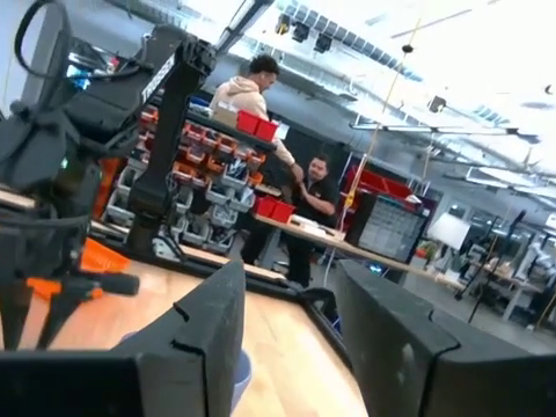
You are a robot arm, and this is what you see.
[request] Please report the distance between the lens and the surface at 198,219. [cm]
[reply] About 234.6 centimetres from the camera.
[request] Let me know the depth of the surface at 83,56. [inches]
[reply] Roughly 177.4 inches.
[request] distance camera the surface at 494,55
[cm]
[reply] Somewhere near 382.4 centimetres.
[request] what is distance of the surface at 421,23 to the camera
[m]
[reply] 3.743 metres from the camera.
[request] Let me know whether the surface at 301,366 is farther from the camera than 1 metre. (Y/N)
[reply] N
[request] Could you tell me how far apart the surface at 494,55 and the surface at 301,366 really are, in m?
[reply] Just about 4.242 metres.
